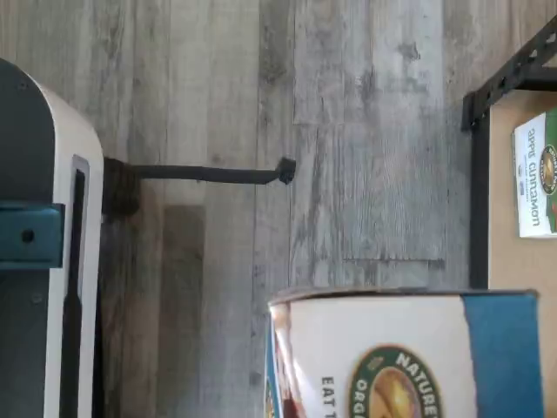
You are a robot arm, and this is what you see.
| range to point (446, 75) | 70 cm |
| depth difference (point (400, 163) farther than point (62, 297)) | 31 cm |
| point (108, 232) range from camera | 70 cm |
| distance from point (62, 297) to point (189, 339) | 31 cm |
| direct distance point (446, 75)–point (400, 163) | 13 cm |
